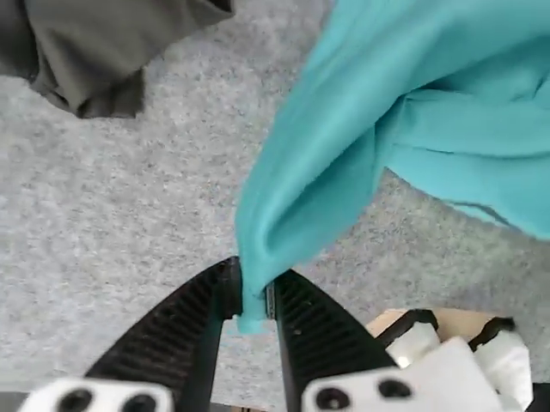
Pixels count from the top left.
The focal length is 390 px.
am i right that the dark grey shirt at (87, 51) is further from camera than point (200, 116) no
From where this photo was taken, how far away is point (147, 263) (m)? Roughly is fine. Depth: 0.21 meters.
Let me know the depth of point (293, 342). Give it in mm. Its depth is about 93 millimeters.
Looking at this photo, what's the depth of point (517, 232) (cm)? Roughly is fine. That's 21 centimeters.
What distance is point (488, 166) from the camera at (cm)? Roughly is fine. Around 17 centimeters.
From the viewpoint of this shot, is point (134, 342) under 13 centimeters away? yes
